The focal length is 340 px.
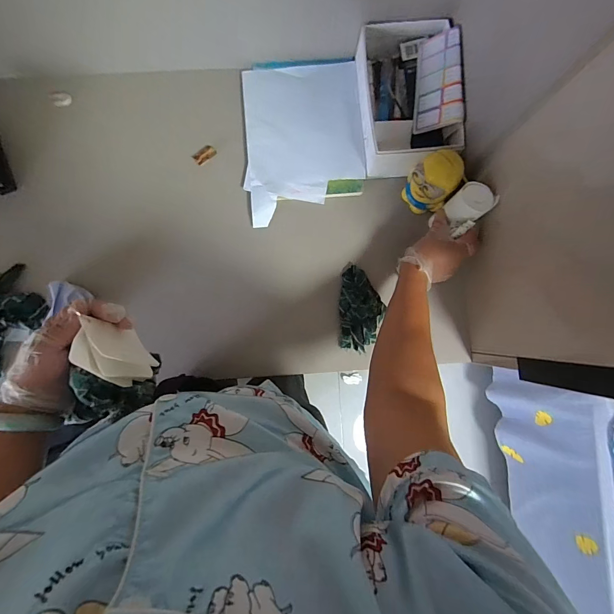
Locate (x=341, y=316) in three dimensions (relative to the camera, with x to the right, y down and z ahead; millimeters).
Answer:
(61, 16, 596)

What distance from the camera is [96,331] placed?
35.0cm

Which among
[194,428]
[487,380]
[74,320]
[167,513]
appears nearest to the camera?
[167,513]

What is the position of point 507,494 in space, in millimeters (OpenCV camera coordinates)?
(754, 702, 1279)

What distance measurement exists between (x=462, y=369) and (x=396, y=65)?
122.4 cm

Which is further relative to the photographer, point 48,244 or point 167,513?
point 48,244

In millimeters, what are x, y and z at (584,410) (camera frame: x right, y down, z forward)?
(775, 288, 951)

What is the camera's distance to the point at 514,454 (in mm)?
1232

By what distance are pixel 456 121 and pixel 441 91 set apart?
0.06 metres

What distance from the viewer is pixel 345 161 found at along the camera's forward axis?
0.62 metres

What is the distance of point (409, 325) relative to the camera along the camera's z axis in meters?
0.46

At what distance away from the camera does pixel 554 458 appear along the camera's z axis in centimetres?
106.4

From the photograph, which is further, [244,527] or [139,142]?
[139,142]

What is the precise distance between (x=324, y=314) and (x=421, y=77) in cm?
44.1

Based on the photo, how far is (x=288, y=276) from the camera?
0.62 meters

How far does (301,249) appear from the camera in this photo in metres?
0.62

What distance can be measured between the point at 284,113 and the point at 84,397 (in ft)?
1.82

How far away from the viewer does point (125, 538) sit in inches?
7.92

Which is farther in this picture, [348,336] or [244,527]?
[348,336]

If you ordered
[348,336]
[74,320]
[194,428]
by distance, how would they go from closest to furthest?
1. [194,428]
2. [74,320]
3. [348,336]

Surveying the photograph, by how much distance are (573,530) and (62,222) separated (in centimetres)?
152.0

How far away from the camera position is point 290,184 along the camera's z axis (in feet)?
1.99

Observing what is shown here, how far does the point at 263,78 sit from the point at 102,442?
2.065 ft
